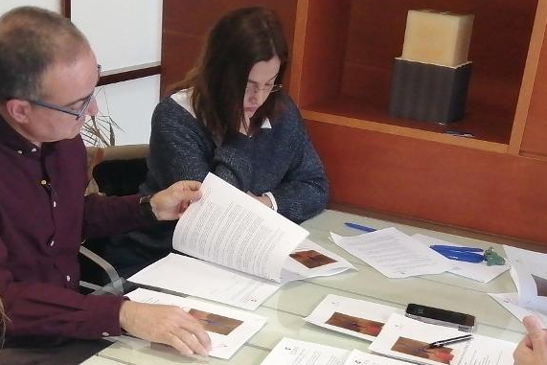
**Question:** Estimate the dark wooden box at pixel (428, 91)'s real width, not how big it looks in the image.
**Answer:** 0.17 metres

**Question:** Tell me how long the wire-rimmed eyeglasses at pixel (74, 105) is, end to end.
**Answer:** 0.13 metres

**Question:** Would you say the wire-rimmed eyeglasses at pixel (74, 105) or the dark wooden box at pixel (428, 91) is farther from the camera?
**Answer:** the dark wooden box

